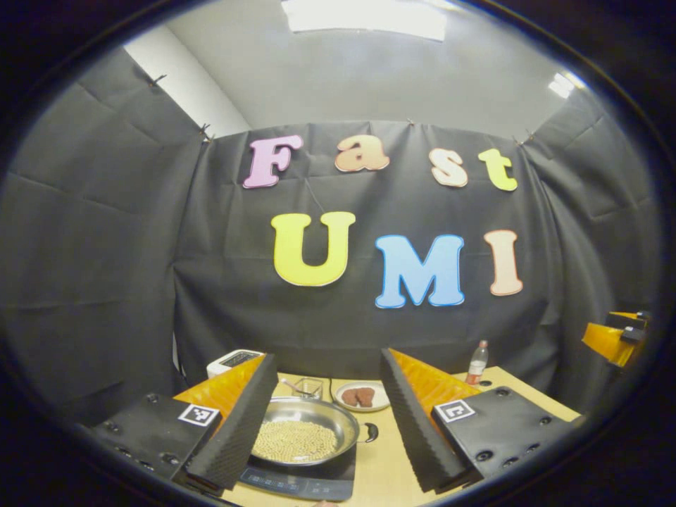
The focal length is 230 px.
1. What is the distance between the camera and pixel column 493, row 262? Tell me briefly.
82.8 cm or so.
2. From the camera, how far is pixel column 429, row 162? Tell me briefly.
Pixel column 429, row 162 sits about 95.3 cm away.
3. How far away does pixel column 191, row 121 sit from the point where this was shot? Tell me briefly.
95.9 cm from the camera.
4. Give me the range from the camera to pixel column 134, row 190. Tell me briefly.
I'd estimate 64.2 cm.
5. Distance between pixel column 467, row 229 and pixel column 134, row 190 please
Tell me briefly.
About 147.9 cm apart.
